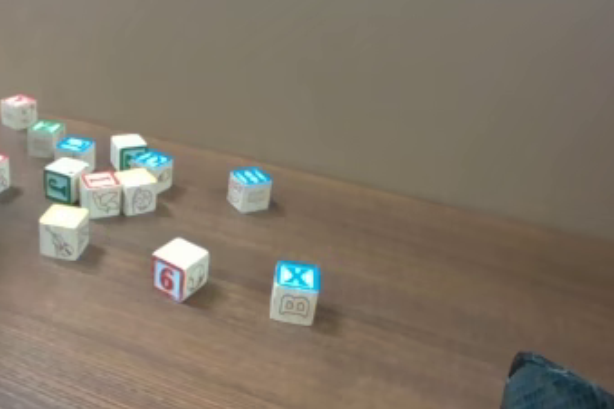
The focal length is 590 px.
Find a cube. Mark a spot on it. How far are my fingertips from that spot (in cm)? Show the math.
Where the fingertips would meet: pixel (219, 380), depth ~ 9.5 cm
Cube: pixel (180, 257), depth ~ 41.3 cm
Forward = object depth - fingertip depth = 41.3 - 9.5 = 31.8 cm
Right of the fingertips ~ -2.8 cm
Down from the fingertips ~ 3.0 cm
Distance = sqrt(forward**2 + right**2 + down**2) = sqrt(31.8**2 + (-2.8)**2 + 3.0**2) = 32.1 cm
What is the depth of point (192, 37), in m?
0.63
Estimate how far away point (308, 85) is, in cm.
61.2
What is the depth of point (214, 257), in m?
0.47
